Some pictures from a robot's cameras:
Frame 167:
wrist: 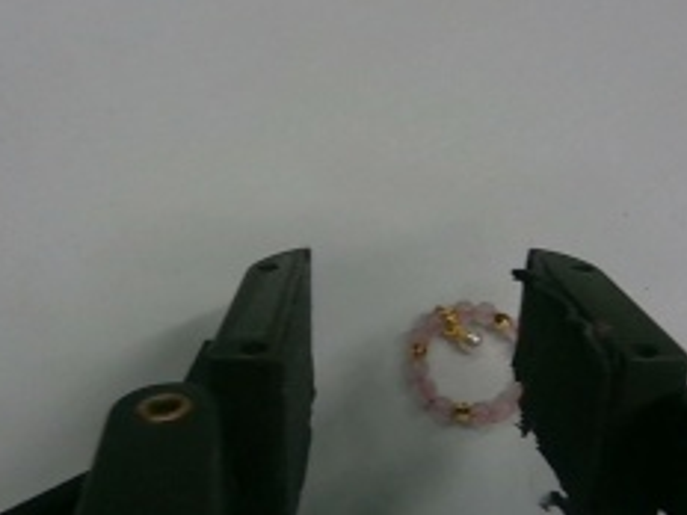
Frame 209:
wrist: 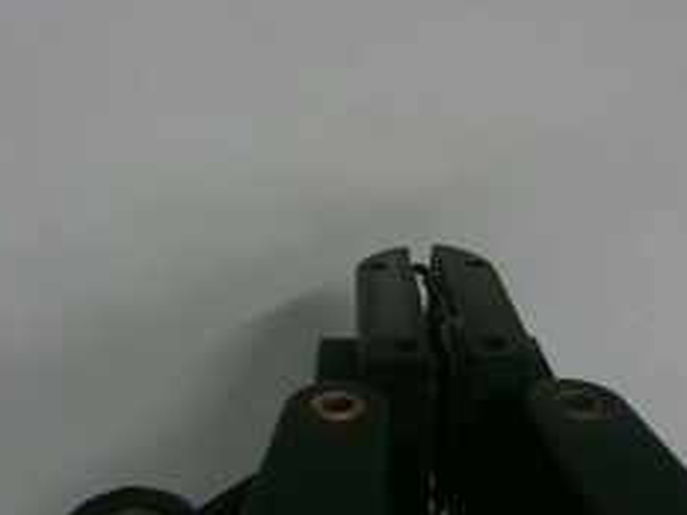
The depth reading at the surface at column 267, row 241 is 4.9in.
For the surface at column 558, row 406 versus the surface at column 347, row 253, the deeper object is the surface at column 347, row 253.
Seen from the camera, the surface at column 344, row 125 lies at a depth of 5.6in.
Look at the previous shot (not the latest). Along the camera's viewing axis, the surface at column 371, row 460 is 4.4in out.
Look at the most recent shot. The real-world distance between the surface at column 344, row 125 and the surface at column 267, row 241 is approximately 1.3in.
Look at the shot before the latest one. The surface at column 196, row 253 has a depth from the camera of 5.2in.
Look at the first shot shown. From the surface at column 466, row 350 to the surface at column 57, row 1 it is 5.4in.
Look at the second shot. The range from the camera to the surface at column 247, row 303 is 4.7in.
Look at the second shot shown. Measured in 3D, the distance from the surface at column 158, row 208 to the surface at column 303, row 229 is 1.1in.
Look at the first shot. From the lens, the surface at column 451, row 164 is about 6.0in away.
